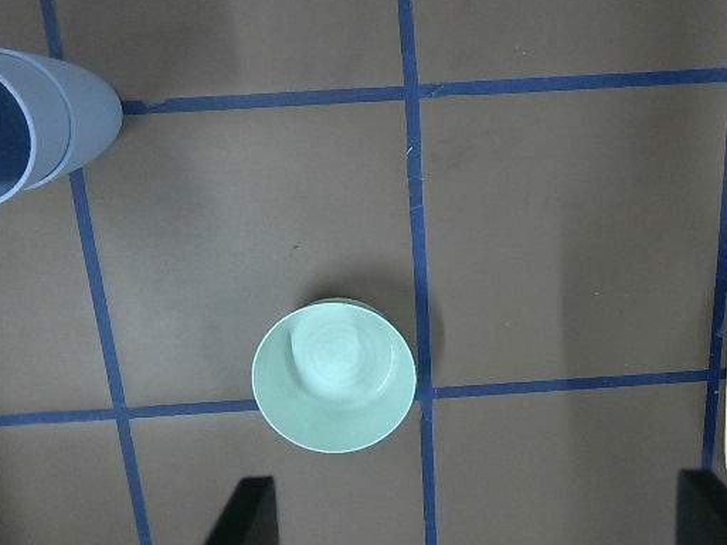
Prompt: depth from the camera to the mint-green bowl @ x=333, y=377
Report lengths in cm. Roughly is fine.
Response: 52 cm

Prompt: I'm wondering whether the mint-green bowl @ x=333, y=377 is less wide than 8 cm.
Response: no

